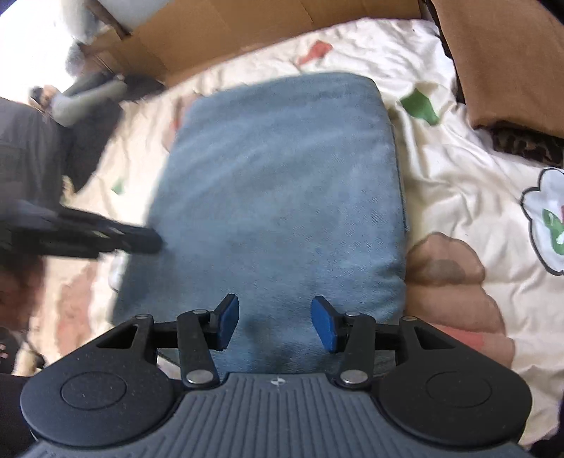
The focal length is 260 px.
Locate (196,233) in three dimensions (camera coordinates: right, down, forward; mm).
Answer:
(-73, -5, 224)

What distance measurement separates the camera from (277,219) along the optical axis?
0.207m

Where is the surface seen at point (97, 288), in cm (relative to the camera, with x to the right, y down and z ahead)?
(-30.4, 8.1, 35.6)

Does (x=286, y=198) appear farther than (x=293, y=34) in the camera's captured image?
No

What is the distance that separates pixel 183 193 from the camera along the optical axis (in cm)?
24.9

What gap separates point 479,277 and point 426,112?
183 millimetres

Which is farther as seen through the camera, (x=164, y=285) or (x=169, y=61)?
(x=169, y=61)

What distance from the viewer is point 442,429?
35 mm

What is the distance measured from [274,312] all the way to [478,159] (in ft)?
0.730

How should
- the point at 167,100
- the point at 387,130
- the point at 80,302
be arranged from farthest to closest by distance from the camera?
the point at 167,100 > the point at 80,302 > the point at 387,130

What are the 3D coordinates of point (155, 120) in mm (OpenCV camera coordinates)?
(-276, -265, 495)

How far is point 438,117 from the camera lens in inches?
8.85

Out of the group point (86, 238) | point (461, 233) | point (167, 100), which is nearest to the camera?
point (86, 238)

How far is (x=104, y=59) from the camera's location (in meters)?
0.575

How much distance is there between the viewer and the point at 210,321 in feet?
0.312

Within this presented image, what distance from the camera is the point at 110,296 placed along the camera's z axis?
325mm

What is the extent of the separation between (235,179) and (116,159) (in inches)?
17.83

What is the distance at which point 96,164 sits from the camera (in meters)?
0.538

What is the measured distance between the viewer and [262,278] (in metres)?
0.191

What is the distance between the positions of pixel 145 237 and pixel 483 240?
11.12 inches

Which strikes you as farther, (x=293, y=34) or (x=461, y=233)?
(x=293, y=34)

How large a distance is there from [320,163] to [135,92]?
0.726 metres

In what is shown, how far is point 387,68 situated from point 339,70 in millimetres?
73
